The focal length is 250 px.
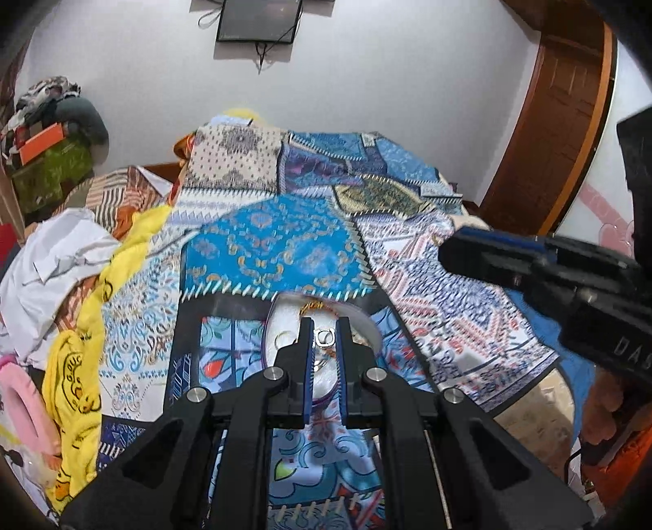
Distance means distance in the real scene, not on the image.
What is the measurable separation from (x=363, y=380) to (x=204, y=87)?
59.04 inches

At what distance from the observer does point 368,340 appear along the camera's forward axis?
0.20 meters

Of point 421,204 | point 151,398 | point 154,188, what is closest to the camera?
point 151,398

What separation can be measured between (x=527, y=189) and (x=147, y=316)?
2246mm

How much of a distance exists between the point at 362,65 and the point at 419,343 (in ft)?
4.98

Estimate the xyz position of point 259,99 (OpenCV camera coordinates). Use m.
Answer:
(-0.374, -0.909, 1.137)

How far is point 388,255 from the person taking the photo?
0.33m

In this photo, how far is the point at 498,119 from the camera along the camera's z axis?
58.31 inches

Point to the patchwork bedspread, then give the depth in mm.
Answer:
(269, 245), 302 mm

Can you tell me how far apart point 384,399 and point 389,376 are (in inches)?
0.42

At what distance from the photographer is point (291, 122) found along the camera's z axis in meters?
1.29

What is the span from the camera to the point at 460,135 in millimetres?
1559

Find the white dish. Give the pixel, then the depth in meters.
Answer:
(281, 322), 0.206 meters

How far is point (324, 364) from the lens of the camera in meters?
0.18

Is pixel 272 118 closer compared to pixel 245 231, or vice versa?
pixel 245 231

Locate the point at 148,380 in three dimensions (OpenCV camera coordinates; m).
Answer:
(-0.165, 0.109, 0.169)

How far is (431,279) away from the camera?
262 mm

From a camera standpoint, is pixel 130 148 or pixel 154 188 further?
pixel 130 148

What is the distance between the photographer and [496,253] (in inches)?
3.36

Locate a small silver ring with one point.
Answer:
(325,337)
